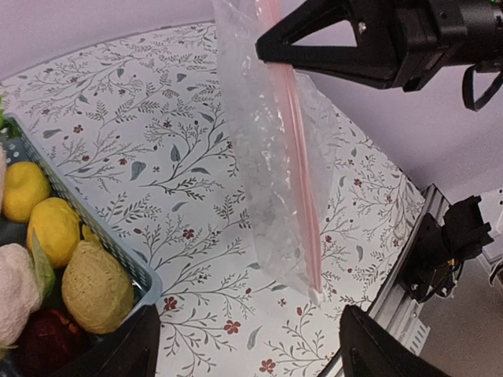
Could you estimate how far the metal rail at column 387, row 305 is from the camera, in cm? approximately 34.0 centimeters
Must the jaws be moved left so they line up with the metal rail at column 387, row 305? no
